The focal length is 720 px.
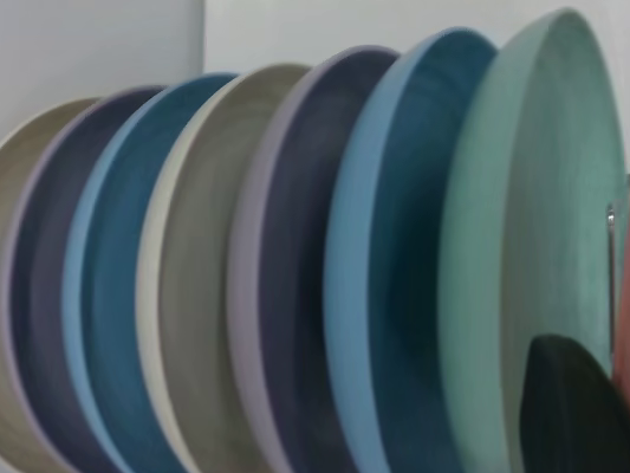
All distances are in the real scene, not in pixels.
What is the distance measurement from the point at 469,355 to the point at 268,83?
0.151m

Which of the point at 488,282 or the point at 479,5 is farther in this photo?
the point at 479,5

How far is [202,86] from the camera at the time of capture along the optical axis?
0.325 metres

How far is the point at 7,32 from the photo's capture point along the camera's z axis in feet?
1.610

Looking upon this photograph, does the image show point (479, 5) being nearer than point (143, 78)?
Yes

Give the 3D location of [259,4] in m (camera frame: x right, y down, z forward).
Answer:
(-0.036, -0.152, 0.472)

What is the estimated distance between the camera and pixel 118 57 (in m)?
0.512

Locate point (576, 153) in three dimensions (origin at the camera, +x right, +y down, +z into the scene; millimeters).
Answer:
(109, -35, 301)

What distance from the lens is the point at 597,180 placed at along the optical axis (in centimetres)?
31.8

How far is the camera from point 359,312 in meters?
0.218

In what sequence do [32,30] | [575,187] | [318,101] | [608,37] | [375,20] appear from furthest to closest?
[32,30]
[375,20]
[608,37]
[575,187]
[318,101]

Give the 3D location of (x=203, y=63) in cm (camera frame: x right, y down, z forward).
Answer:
(-7.5, -11.8, 49.2)

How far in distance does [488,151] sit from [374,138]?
0.037m

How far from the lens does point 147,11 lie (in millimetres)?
508

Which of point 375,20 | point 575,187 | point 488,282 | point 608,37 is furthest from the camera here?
point 375,20

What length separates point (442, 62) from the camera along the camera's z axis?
260 millimetres

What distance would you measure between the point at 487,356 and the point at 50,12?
42.6cm

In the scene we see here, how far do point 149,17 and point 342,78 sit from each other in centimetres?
28.4

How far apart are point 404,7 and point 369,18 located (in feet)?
0.078

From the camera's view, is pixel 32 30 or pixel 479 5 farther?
pixel 32 30

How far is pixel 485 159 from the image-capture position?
20.4 cm

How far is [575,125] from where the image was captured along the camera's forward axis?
29.7cm
